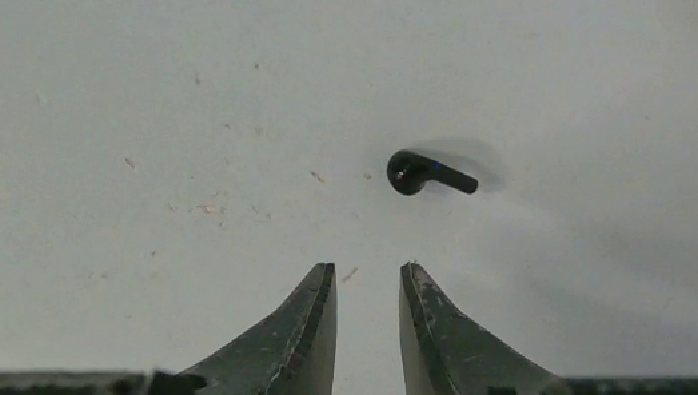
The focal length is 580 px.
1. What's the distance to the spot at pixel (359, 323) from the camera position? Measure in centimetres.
21.1 centimetres
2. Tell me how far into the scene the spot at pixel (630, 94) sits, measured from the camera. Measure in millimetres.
207 millimetres
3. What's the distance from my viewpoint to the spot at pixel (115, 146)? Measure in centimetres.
19.3 centimetres
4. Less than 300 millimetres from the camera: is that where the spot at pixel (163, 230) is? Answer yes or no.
yes
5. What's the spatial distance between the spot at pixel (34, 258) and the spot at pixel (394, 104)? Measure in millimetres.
133 millimetres
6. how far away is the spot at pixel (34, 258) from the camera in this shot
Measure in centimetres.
19.6 centimetres
